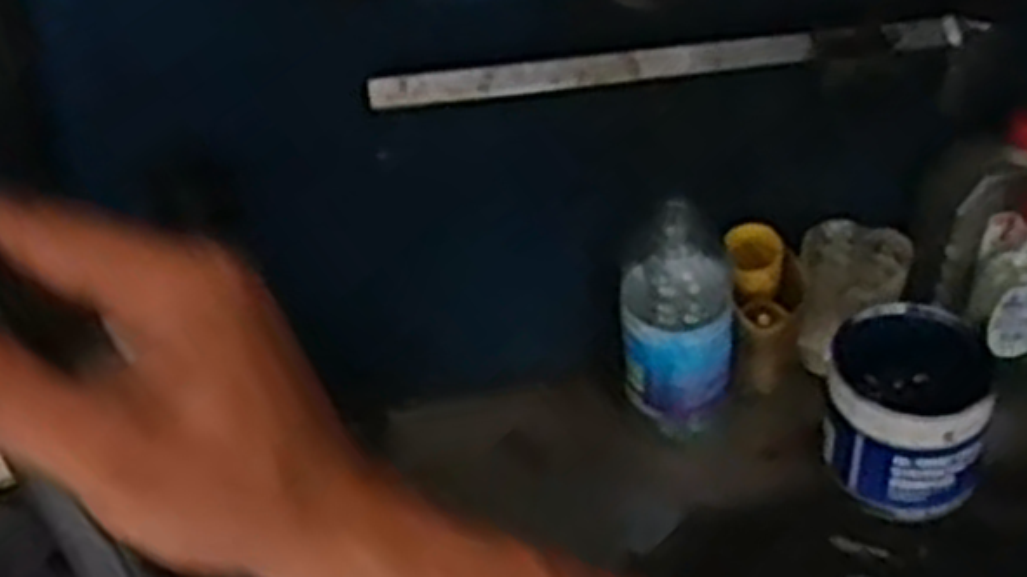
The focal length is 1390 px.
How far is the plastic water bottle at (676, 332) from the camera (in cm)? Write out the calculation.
Edge pixels: (676, 197), (676, 437)
Physical size ~ 15.4 cm
Apparent size = 437 - 197 = 240 px
Depth = focal length * physical size / apparent size = 1390 * 15.4 / 240 = 89.2 cm
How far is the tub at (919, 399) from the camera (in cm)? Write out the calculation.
Edge pixels: (908, 302), (908, 522)
Physical size ~ 13.9 cm
Apparent size = 522 - 302 = 220 px
Depth = focal length * physical size / apparent size = 1390 * 13.9 / 220 = 87.8 cm
